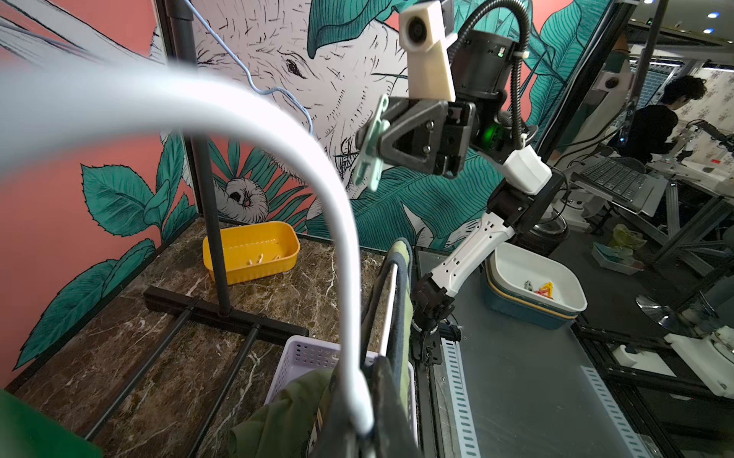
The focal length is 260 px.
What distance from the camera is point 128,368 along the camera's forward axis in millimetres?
494

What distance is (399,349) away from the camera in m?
0.101

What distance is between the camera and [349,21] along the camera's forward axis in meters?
0.606

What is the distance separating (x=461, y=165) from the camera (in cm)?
26.4

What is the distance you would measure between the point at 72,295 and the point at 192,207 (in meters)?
0.376

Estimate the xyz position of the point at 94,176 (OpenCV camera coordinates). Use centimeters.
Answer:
(-56.6, -9.1, 54.7)

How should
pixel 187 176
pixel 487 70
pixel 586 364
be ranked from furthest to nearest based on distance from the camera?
pixel 187 176 → pixel 586 364 → pixel 487 70

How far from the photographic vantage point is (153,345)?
529mm

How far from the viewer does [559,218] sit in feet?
2.956

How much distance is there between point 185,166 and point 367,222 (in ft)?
1.982

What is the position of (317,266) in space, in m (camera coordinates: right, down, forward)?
(-0.134, 0.129, 0.793)

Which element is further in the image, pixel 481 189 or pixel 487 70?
pixel 481 189

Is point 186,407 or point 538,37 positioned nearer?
point 186,407

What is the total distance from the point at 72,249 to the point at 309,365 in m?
0.538

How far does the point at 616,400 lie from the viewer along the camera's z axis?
0.622 metres

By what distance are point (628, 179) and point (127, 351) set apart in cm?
125.3

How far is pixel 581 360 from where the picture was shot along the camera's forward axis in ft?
2.265
